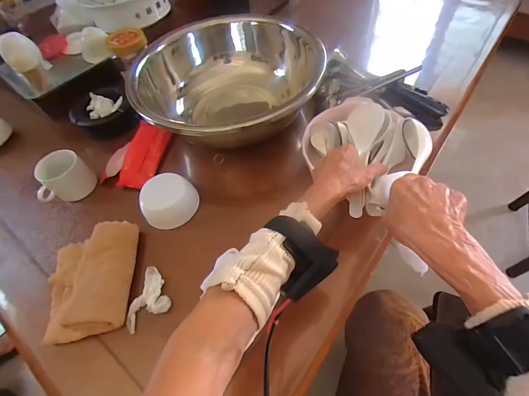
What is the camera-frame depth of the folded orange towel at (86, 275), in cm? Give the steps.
Edges: (100, 222), (84, 338)
True span across the view ≈ 16.6 cm
Span in the image = √((100 - 84)² + (338 - 222)²) = 117 px
Focal length ≈ 290 px
Depth = focal length × true span / span in the image = 290 × 16.6 / 117 = 41.1 cm
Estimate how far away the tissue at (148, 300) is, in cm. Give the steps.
Edges: (158, 270), (130, 334)
True span across the view ≈ 9.8 cm
Span in the image = √((158 - 130)² + (334 - 270)²) = 70 px
Depth = focal length × true span / span in the image = 290 × 9.8 / 70 = 40.6 cm
